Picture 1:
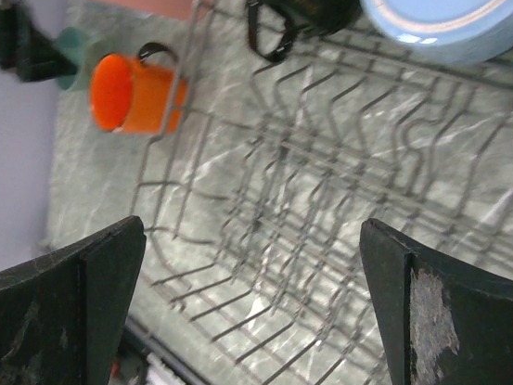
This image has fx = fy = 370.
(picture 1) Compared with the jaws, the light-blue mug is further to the right in the image.
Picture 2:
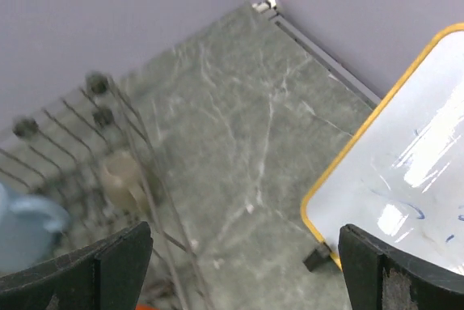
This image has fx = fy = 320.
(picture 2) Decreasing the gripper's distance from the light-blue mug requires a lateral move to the left.
